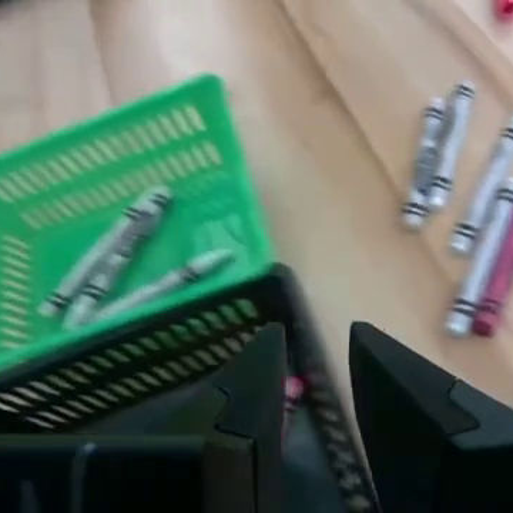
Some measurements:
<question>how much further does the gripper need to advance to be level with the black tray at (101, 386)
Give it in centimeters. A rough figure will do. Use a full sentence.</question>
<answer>Counting only the direction the gripper points, the black tray at (101, 386) is ahead of the jaw tips by 7 cm.</answer>
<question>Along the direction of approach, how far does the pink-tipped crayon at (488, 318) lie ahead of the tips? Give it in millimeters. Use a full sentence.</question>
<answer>Only counting the approach direction, the pink-tipped crayon at (488, 318) is forward of the fingertip plane by 77 mm.</answer>
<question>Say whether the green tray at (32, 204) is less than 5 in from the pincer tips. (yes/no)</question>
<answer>No</answer>
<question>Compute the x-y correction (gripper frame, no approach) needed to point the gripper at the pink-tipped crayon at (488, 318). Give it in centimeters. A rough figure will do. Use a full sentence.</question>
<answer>In the gripper's frame, pointing the fingers straight at the pink-tipped crayon at (488, 318) calls for a shift of 8 cm to the right and 4 cm down.</answer>
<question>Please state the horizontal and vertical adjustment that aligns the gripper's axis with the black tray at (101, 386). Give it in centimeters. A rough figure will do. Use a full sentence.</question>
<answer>In the gripper's frame, pointing the fingers straight at the black tray at (101, 386) calls for a shift of 9 cm to the left and 6 cm down.</answer>
